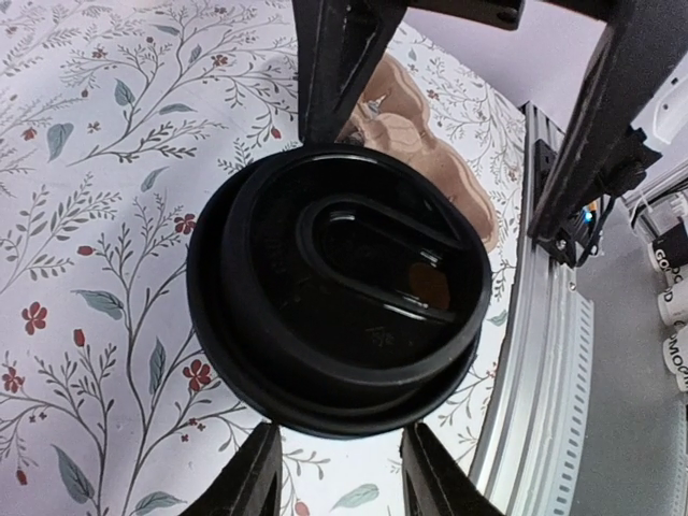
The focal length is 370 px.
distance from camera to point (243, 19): 31.1 centimeters
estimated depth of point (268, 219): 8.8 centimeters
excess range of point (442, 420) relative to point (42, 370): 8.1 centimeters
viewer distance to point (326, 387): 7.1 centimeters
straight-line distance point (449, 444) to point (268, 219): 20.4 centimeters
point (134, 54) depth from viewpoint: 23.9 centimeters
